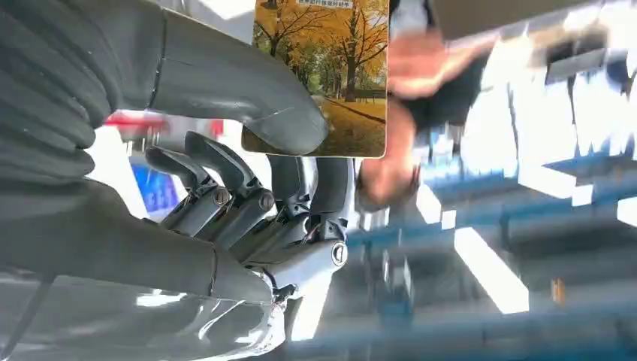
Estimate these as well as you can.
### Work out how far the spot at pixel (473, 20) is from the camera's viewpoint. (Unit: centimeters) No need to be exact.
I'd say 28 centimeters.

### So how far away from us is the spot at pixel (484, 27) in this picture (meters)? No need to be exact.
About 0.28 meters.

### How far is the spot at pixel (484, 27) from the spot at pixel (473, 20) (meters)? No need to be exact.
The distance is about 0.01 meters.

